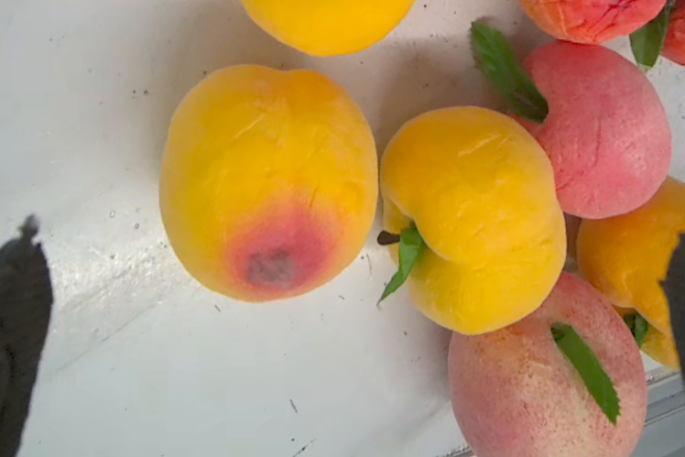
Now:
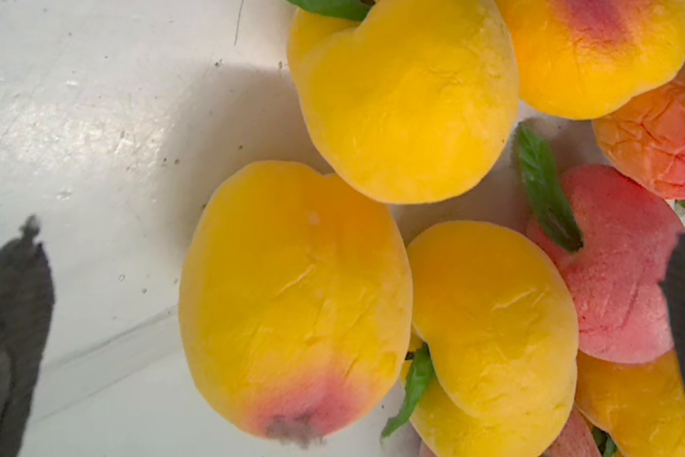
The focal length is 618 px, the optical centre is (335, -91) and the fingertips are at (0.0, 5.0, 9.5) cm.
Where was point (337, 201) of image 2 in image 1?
[286, 77]
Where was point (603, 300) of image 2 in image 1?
[572, 146]
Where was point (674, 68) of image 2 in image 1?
out of view
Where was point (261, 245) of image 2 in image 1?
[215, 109]
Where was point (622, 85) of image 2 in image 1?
out of view
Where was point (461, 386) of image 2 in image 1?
[442, 234]
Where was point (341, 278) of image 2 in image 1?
[292, 123]
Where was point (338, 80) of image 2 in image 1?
out of view
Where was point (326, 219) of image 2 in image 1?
[275, 85]
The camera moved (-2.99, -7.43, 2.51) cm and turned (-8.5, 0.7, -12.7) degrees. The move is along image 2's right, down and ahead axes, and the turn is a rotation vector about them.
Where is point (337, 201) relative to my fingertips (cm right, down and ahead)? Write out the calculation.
Match in image 1: (286, 77)
Lens distortion: small
Corrected for the turn = (286, 77) rotated by (8.5, -0.7, 12.7) degrees = (255, -33)
Disparity in y = -33 − 201 = -234 px
Pixels from centre = -33 − (-91) = 58 px
Depth = (focal length × move down − pixels from centre × move ahead) ÷ disparity = (618 × (-7.43) − 58 × 2.51) ÷ (-234) = (-4591.74 − 145.58) ÷ (-234) = -4737.32 ÷ (-234) = 20.2 cm
Right of the camera ≈ 0.1 cm
Down from the camera ≈ 9.0 cm
From the fingertips = (right, down, depth) − fingertips = (0.1, 9.0, 20.2) − (0.0, 5.0, 9.5) = (0.1, 4.0, 10.7) cm
Between the fingers? no
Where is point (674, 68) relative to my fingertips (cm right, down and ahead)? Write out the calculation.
Match in image 1: out of view, so can't triangulate
Estimated depth ≈ 21.5 cm
Right of the camera ≈ 11.8 cm
Down from the camera ≈ 5.2 cm
From the fingertips = (right, down, depth) − fingertips = (11.8, 5.2, 21.5) − (0.0, 5.0, 9.5) = (11.8, 0.2, 12.0) cm
Between the fingers? no
